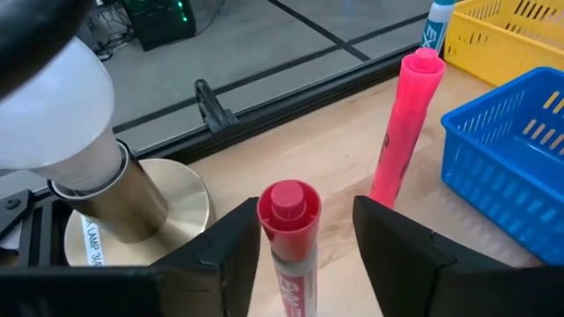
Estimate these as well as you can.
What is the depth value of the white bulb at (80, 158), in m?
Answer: Along the camera's viewing axis, the white bulb at (80, 158) is 0.118m out.
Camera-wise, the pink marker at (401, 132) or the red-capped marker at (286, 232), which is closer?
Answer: Of the pink marker at (401, 132) and the red-capped marker at (286, 232), the camera is closer to the red-capped marker.
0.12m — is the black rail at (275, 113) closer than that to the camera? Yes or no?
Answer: no
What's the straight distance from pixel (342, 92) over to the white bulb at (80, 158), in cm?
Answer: Going straight from pixel (342, 92) to the white bulb at (80, 158) covers 24.0cm.
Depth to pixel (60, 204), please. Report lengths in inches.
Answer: Pixel (60, 204) sits 8.4in from the camera.
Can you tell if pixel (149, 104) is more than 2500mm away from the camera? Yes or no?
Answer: no
